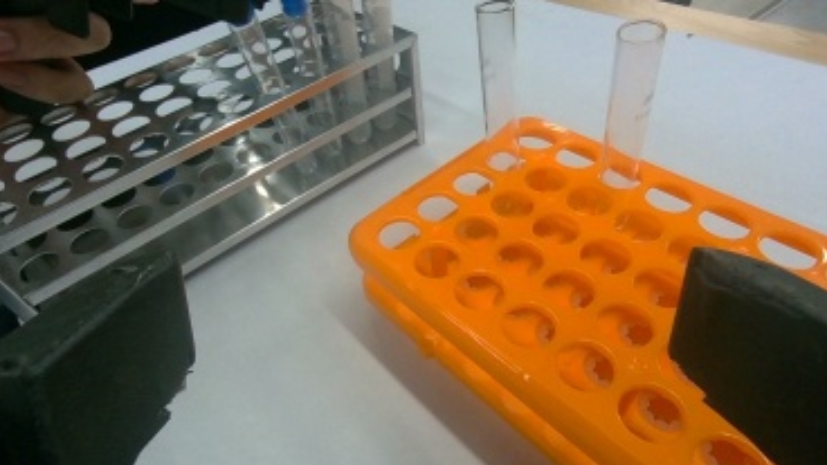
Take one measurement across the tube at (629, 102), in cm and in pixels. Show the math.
Physical size ≈ 1.4 cm
Edges: (610, 100), (650, 106)
Size in pixels = √((650 - 610)² + (106 - 100)²) = 40 px
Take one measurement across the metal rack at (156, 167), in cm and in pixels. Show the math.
Physical size ≈ 11.5 cm
Edges: (152, 68), (226, 249)
Size in pixels = √((226 - 152)² + (249 - 68)²) = 196 px
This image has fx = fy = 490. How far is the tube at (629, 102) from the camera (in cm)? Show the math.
Depth = focal length · physical size / size in pixels = 490 · 1.4 / 40 = 17.1 cm
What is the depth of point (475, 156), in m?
0.233
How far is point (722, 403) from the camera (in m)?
0.077
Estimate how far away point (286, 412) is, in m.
0.208
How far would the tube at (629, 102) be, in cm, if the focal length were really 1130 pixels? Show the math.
Depth = focal length · physical size / size in pixels = 1130 · 1.4 / 40 = 39.5 cm
